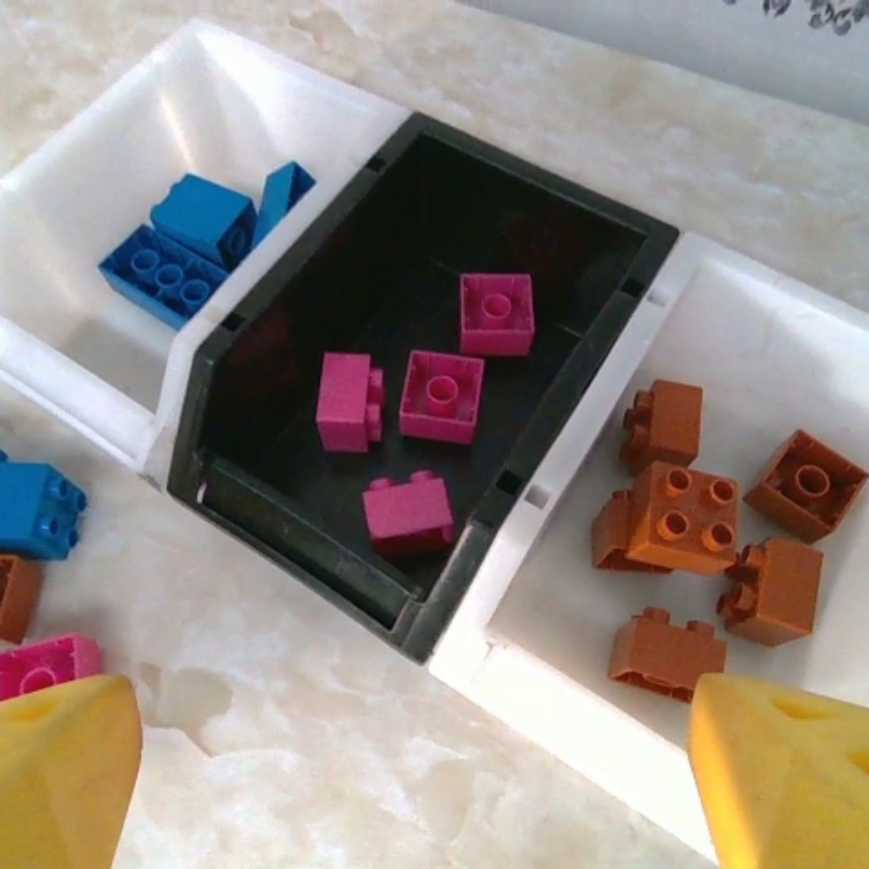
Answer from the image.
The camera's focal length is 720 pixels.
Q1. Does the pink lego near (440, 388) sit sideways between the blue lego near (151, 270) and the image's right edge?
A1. Yes

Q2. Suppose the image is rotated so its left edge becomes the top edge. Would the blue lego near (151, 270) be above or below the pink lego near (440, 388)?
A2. Above

